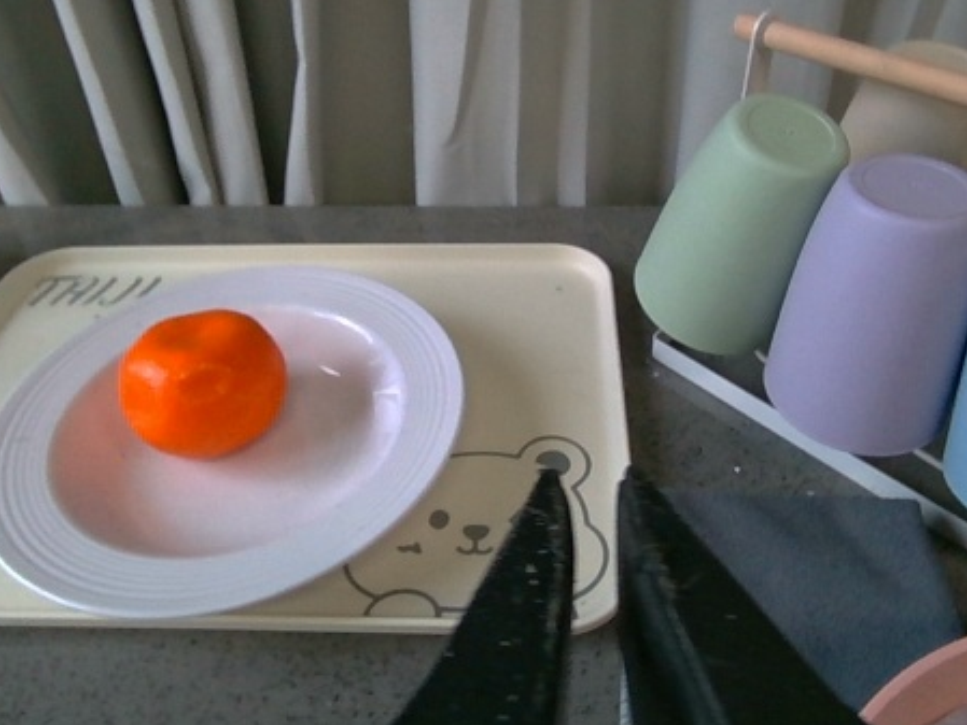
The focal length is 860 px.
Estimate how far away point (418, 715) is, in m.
0.063
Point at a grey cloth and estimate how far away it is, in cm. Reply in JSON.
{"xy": [845, 571], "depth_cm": 34.5}
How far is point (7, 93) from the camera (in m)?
0.587
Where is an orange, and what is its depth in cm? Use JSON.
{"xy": [203, 377], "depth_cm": 38.3}
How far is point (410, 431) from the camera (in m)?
0.405
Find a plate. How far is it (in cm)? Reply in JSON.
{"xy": [117, 528], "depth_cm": 37.7}
